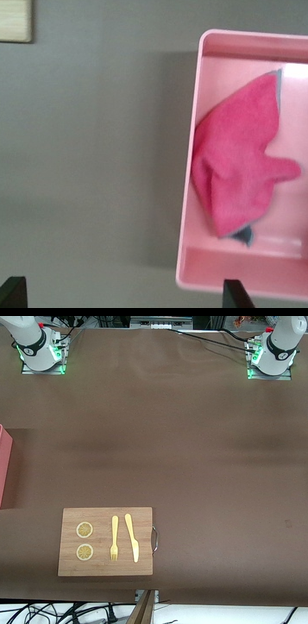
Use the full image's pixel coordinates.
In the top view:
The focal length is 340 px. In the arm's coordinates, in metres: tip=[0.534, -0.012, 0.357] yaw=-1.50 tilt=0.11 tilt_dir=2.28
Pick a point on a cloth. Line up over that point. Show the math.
Cloth: at (234, 167)
Spot straight below the gripper: (161, 161)
Gap right in the image ≈ 0.104 m
Gap up in the image ≈ -0.002 m
Image right, in the arm's axes = (cos(yaw), sin(yaw)) = (cos(-1.50), sin(-1.50)) = (0.071, -0.997)
Image up, in the arm's axes = (-sin(yaw), cos(yaw)) = (0.997, 0.071)
Move = gap right × image right + gap up × image up = 0.104 × (0.071, -0.997) + (-0.002) × (0.997, 0.071) = (0.005, -0.104) m
Goal = tip + move = (0.534, -0.012) + (0.005, -0.104) = (0.539, -0.116) m
Length of the move = √(0.005² + (-0.104)²) = 0.104 m
Already lined up (within 0.02 m)? 0.104 ≥ 0.02, so no
